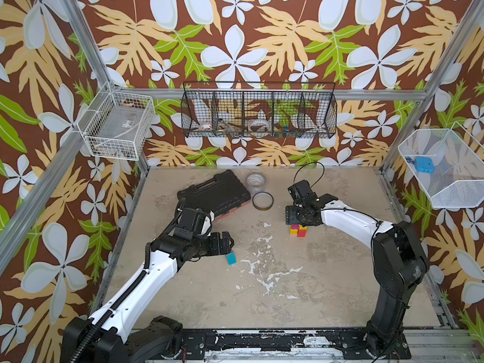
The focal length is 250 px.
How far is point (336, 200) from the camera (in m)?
0.676
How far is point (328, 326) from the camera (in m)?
0.798
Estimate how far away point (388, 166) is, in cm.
123.0
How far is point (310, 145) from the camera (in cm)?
117.0
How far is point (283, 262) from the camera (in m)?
0.928
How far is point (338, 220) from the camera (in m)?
0.626
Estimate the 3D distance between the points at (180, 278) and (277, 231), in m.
0.400
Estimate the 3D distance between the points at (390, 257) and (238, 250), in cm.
56.9
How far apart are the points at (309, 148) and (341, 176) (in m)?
0.202
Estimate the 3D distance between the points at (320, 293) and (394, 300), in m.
0.348
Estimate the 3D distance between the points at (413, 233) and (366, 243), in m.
0.093
